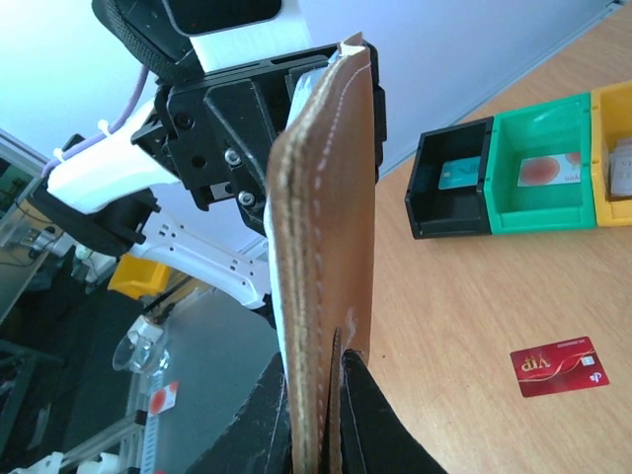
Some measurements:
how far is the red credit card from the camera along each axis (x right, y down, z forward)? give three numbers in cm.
(28.1, 14.7, 42.8)
